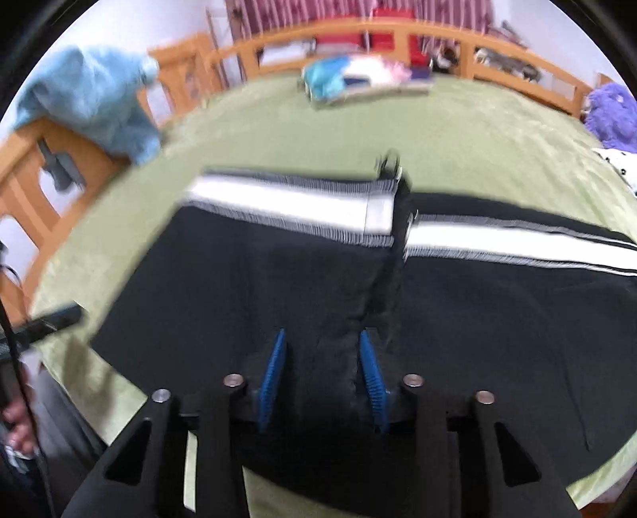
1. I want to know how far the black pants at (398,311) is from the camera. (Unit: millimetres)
151 mm.
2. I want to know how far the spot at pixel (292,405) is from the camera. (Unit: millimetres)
118 mm.
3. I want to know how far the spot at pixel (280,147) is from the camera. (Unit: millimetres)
366 mm.
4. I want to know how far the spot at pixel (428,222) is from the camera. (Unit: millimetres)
190 mm.
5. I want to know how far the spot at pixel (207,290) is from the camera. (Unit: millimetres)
168 mm.
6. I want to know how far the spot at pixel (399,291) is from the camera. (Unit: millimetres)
159 mm.
